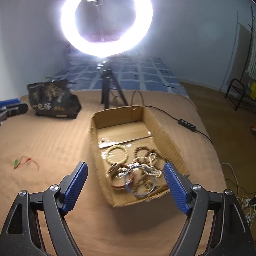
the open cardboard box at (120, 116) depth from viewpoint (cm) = 37.5
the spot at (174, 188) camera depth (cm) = 8.1
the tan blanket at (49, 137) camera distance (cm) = 34.3
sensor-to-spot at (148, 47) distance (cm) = 127.2
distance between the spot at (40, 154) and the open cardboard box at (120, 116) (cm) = 28.2
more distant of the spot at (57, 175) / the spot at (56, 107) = spot at (56, 107)
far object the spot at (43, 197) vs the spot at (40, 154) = spot at (40, 154)
